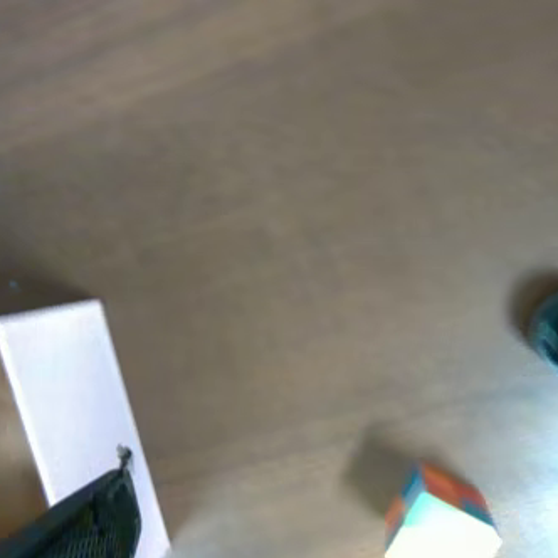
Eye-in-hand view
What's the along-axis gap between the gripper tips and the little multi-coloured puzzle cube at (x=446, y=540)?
16.3 centimeters
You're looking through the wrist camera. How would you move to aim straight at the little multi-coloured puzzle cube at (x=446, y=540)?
right: 5.4 centimeters, down: 19.3 centimeters
